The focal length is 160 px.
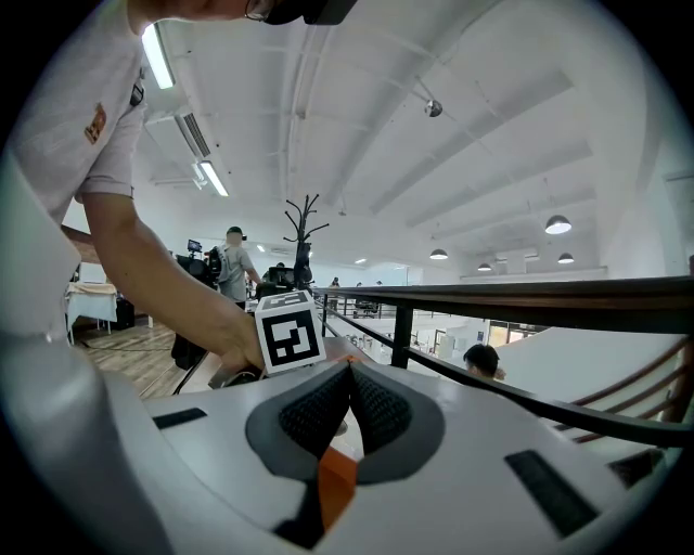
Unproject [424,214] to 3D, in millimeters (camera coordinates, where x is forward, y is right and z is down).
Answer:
(5293, 2662, -2307)

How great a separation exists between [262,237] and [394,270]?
503.8 cm

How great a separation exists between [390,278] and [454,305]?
6.369 m

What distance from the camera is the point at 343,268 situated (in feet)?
20.125

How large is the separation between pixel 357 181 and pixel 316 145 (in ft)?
5.161

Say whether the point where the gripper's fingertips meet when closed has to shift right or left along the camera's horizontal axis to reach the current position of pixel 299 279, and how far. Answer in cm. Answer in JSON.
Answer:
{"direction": "left", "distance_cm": 42.5}

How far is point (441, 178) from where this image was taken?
140.68 inches

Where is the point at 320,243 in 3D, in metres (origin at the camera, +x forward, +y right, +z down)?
(5.530, -0.996, -1.234)

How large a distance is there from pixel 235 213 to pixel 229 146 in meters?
2.404

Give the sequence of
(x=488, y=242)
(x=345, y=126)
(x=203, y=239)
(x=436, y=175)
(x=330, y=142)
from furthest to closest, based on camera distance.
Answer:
(x=488, y=242), (x=203, y=239), (x=436, y=175), (x=330, y=142), (x=345, y=126)

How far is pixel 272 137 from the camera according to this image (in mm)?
2472

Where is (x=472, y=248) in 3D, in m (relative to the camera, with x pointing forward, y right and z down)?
(6.561, 5.739, -1.420)

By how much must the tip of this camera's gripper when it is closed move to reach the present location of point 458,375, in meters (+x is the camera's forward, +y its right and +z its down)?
(0.262, 0.310, 0.216)

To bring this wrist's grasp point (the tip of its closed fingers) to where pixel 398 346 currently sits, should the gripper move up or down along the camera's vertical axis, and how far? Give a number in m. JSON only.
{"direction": "down", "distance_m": 0.224}

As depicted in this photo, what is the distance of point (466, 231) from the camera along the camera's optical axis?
531.4 centimetres

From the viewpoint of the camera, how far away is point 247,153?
276.0 centimetres

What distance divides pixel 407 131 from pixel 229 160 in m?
3.984

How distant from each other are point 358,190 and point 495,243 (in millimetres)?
6212

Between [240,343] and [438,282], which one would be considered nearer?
[240,343]

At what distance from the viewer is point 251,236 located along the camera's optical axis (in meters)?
4.846

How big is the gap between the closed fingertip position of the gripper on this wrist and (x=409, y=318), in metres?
0.588

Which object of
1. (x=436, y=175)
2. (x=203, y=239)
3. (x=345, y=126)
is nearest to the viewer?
(x=345, y=126)

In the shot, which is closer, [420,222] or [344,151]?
[344,151]

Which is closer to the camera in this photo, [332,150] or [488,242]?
[332,150]

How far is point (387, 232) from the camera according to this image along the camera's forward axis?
19.699ft

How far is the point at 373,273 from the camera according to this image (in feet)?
21.061

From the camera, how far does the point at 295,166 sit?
3.254 m
